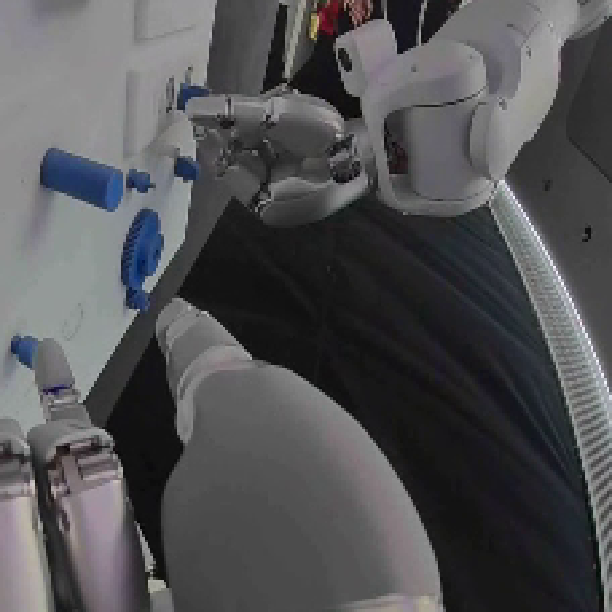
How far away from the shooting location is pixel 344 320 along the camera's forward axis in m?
1.192

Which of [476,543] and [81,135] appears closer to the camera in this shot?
[81,135]

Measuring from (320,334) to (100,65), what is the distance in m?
0.967

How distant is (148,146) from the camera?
0.264m

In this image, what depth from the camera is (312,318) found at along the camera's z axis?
1.131 m

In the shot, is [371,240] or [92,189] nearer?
[92,189]

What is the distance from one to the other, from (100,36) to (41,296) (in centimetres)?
12.0

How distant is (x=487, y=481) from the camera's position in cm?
106.0

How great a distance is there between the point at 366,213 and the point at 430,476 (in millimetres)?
1077

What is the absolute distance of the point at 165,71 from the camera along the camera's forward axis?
0.241 meters

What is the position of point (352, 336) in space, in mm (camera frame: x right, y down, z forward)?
(148, 74, 1162)

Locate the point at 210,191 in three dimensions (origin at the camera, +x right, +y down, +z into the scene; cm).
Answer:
(-14.3, -14.8, 55.7)

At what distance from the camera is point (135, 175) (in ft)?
0.796

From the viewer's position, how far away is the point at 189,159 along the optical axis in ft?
1.122

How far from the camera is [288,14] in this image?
1.586 metres

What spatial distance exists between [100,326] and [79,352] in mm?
35

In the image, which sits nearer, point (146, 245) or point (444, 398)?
point (146, 245)
